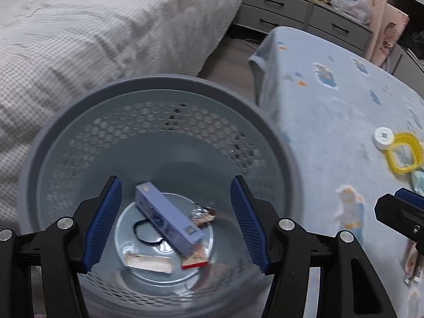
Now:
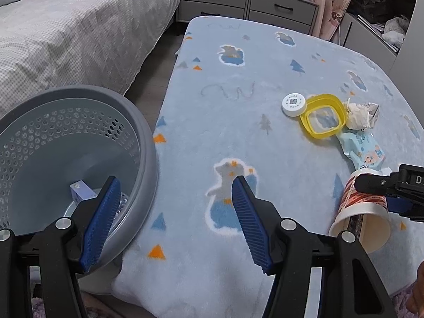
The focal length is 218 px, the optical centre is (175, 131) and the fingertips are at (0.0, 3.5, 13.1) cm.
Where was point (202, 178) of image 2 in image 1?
[329, 202]
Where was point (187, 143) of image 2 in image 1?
[313, 163]
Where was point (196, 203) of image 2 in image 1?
[327, 227]
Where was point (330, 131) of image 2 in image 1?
[408, 168]
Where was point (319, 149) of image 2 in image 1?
[398, 182]
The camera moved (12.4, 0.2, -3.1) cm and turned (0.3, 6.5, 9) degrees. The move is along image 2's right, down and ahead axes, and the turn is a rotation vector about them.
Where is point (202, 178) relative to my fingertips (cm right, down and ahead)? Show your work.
Match in image 1: (329, 202)
Lens distortion: too large to triangulate
Depth by eye ~ 22.8 cm
Right of the camera ~ 2.9 cm
Down from the camera ~ 5.1 cm
From the fingertips = (right, down, depth) - fingertips = (2.9, 5.1, 22.8) - (0.0, 3.5, 13.1) = (2.9, 1.6, 9.7) cm
Between the fingers? no
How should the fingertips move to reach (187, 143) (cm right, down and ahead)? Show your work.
Match in image 1: (313, 163)
Lens distortion: too large to triangulate
Depth by eye ~ 26.1 cm
Right of the camera = (x - centre x) * depth / focal length = (187 - 175) * 26.1 / 218 = 1.4 cm
Down from the camera = (y - centre y) * depth / focal length = (143 - 131) * 26.1 / 218 = 1.4 cm
From the fingertips = (right, down, depth) - fingertips = (1.4, 1.4, 26.1) - (0.0, 3.5, 13.1) = (1.4, -2.1, 13.0) cm
Between the fingers? no
